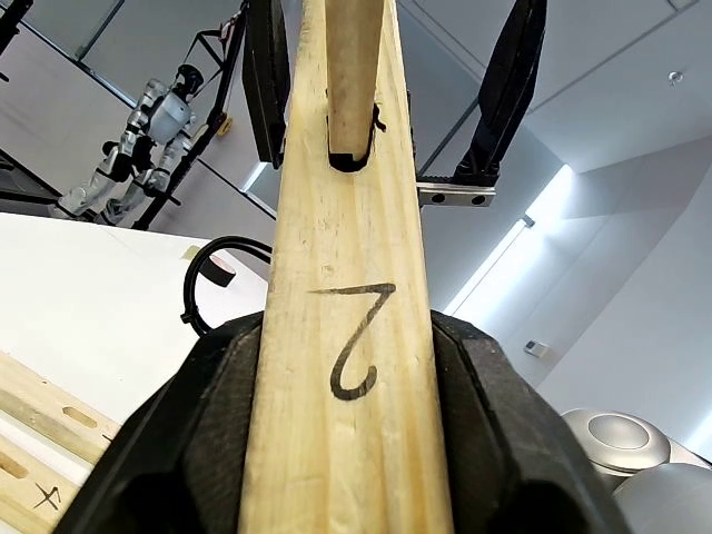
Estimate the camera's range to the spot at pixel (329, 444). The spot at pixel (329, 444) has a depth from the camera of 0.068 m.
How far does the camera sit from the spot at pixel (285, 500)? The spot at pixel (285, 500) appears at a camera distance of 0.064 m.
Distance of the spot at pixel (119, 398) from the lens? The spot at pixel (119, 398) is at a depth of 0.390 m.
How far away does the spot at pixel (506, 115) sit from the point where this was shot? From the viewpoint of this photo, the spot at pixel (506, 115) is 0.137 m away.
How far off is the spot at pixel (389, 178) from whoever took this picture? The range from the camera to the spot at pixel (389, 178) is 0.101 m.
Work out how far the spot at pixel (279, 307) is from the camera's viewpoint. The camera depth at the spot at pixel (279, 307) is 0.083 m.
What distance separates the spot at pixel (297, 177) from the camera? The distance between the camera and the spot at pixel (297, 177) comes out to 0.100 m.
